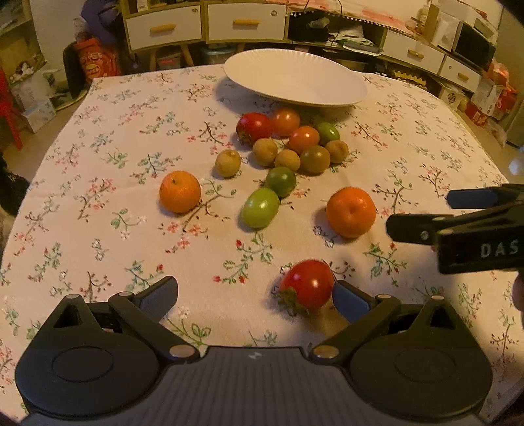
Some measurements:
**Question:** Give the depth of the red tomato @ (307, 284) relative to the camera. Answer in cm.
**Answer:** 14.4 centimetres

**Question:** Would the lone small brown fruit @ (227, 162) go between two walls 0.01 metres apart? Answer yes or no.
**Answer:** No

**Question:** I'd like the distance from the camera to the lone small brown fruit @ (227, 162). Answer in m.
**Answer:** 0.218 metres

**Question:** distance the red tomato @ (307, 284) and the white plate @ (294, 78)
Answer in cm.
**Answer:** 33.9 centimetres

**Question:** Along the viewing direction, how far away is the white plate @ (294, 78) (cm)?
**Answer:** 34.2 centimetres

